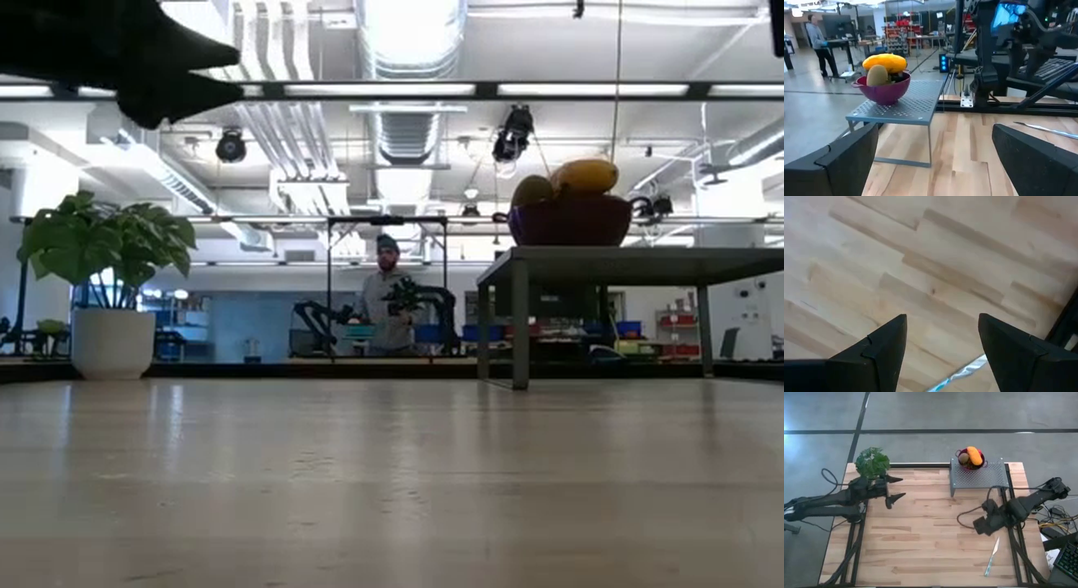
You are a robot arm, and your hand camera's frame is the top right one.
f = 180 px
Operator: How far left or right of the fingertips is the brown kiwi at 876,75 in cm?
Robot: left by 12.4 cm
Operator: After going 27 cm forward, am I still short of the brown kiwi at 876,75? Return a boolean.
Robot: true
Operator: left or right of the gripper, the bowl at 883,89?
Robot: left
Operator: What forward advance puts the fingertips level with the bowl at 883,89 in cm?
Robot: approx. 30.7 cm
